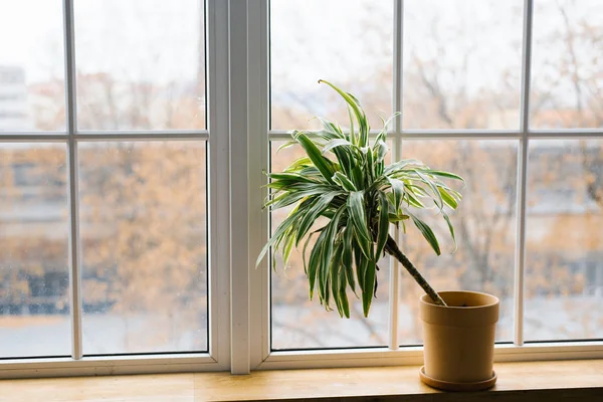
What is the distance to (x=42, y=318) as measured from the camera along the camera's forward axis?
224 cm

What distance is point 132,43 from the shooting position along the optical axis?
7.20 feet

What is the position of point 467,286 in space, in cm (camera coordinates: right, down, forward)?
(56, 29, 237)

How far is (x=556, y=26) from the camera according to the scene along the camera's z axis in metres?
2.31

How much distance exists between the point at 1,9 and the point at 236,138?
2.68 feet

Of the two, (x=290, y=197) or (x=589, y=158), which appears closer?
(x=290, y=197)

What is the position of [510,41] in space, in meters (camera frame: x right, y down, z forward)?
(0.68, -0.52, 2.30)

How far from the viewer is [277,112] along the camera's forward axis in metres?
2.25

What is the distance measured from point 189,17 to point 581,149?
53.5 inches

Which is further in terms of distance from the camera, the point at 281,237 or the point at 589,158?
the point at 589,158

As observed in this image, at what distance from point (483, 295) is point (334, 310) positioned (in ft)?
1.56

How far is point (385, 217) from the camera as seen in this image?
6.14 feet

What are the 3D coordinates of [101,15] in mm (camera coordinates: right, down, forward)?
(-618, -572, 2174)

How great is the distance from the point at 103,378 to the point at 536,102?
1.66 metres

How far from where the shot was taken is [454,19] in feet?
7.48

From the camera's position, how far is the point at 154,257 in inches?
89.0

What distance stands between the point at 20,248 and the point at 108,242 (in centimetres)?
27

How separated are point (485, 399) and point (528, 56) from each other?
1092mm

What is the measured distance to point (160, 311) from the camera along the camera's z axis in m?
2.28

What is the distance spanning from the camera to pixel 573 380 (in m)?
2.20
